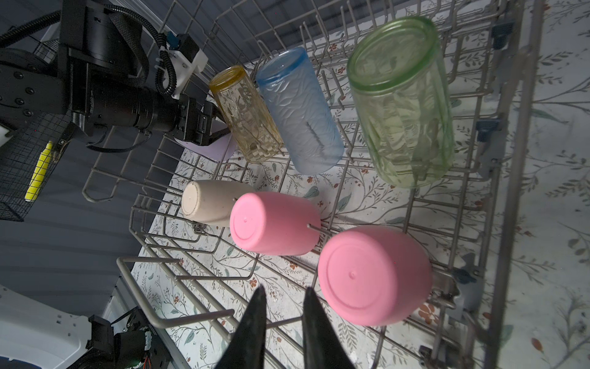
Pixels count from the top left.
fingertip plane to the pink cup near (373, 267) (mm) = 35
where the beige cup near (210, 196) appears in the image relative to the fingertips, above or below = above
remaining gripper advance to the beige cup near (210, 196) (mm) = 182
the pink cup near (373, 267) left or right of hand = right
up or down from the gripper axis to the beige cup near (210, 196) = down
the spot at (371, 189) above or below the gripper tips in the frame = above
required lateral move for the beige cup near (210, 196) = left
